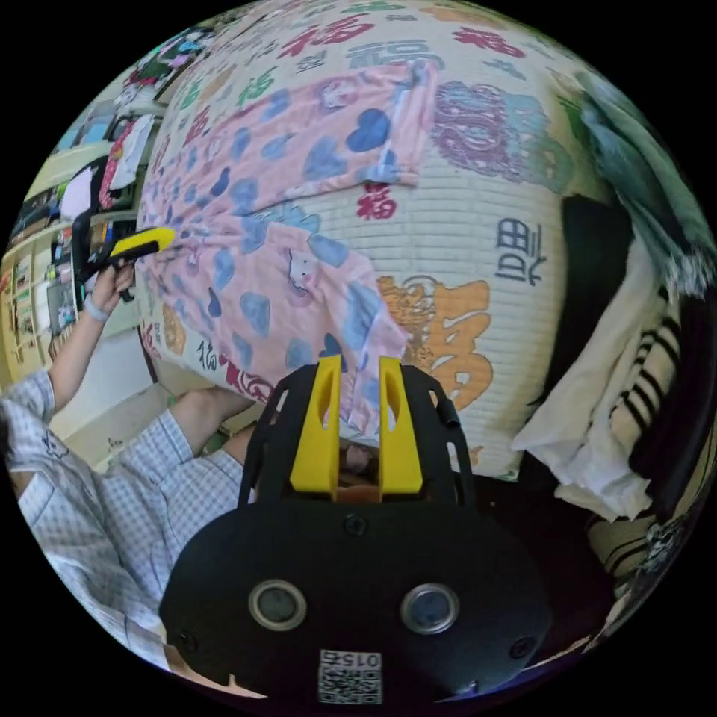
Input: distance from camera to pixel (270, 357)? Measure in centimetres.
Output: 30.9 centimetres
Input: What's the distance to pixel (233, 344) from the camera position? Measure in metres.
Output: 0.335 metres
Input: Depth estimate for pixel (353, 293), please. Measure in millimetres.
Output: 221 millimetres
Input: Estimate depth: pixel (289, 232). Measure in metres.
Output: 0.223 metres
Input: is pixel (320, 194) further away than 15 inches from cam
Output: no
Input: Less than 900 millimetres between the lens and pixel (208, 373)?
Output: yes
